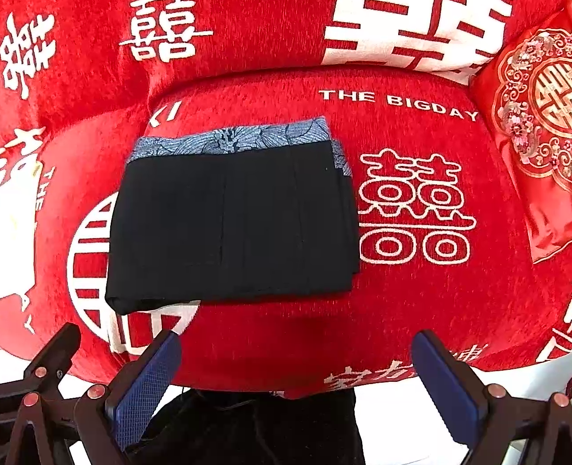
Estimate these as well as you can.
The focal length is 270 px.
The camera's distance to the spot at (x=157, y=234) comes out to 27.1 cm.
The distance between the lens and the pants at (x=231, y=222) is 27.4 cm.
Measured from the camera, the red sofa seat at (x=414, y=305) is 31.4 cm away.
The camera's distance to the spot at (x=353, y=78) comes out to 43.7 cm.
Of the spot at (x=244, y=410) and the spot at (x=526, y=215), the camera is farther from the spot at (x=244, y=410).
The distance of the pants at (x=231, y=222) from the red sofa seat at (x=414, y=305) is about 24.4 cm.
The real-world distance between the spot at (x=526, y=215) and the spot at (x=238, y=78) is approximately 55.6 cm.
